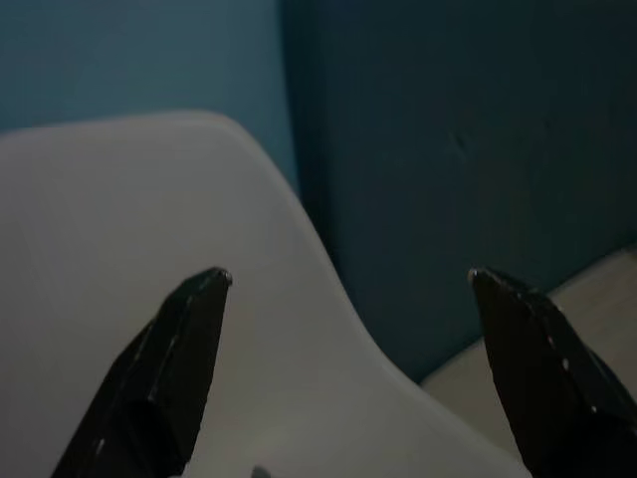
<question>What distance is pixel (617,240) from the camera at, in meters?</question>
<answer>0.874 meters</answer>
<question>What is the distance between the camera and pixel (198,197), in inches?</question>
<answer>16.0 inches</answer>
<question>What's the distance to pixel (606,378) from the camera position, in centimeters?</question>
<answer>7.0 centimeters</answer>
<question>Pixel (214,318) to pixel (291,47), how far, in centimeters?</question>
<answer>43.9 centimeters</answer>
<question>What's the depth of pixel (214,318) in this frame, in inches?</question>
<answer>3.9 inches</answer>
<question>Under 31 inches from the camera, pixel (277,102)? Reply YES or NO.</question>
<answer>YES</answer>
